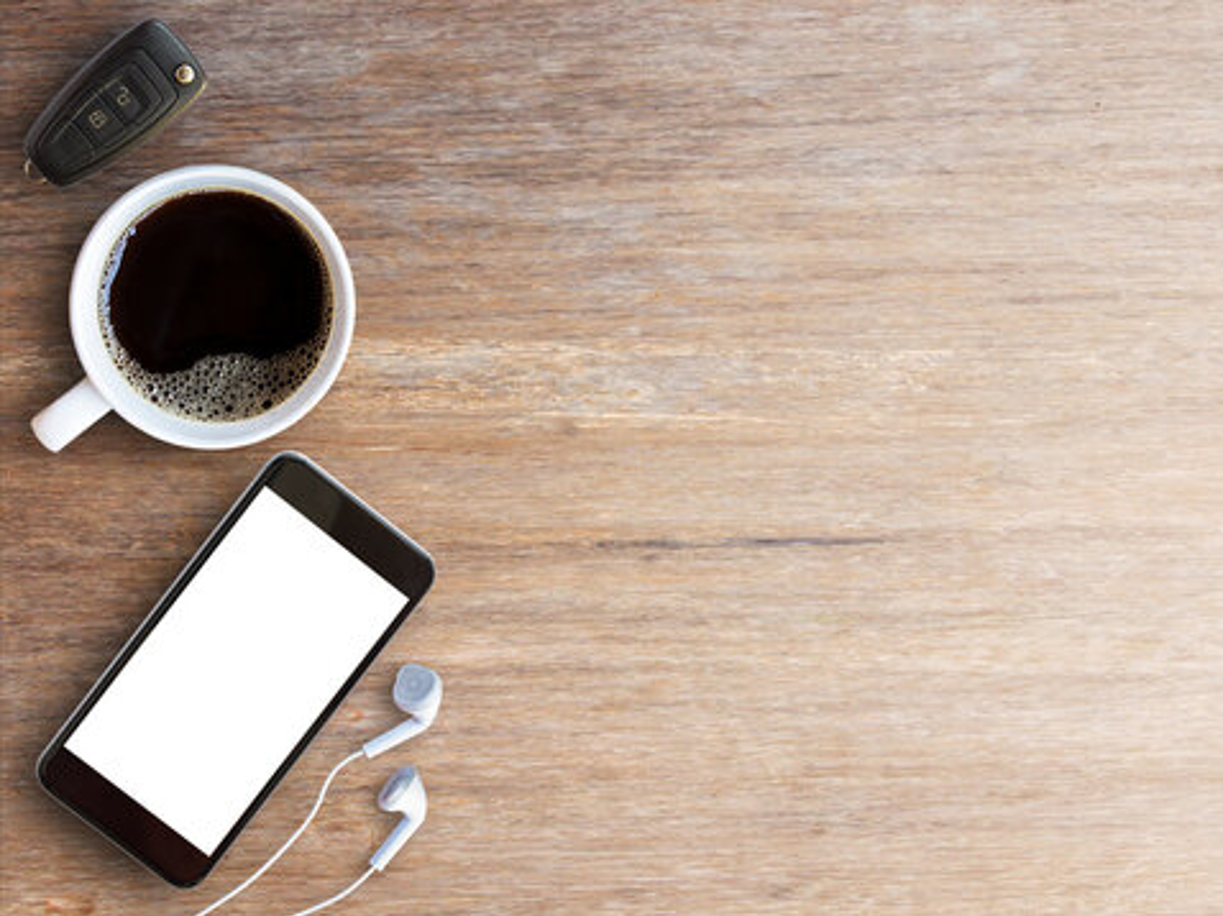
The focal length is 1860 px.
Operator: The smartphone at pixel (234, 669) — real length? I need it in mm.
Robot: It's 139 mm long.
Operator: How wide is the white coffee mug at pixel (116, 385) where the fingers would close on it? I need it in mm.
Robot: That'd be about 90 mm.
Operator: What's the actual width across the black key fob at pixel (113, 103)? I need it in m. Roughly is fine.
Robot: About 0.03 m.
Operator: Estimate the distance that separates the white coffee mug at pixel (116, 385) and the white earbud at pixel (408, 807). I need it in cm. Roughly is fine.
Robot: About 17 cm, straight-line.
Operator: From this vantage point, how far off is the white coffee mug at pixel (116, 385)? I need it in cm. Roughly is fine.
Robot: That's 60 cm.
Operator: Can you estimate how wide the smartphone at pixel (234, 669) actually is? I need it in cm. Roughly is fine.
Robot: Roughly 7 cm.
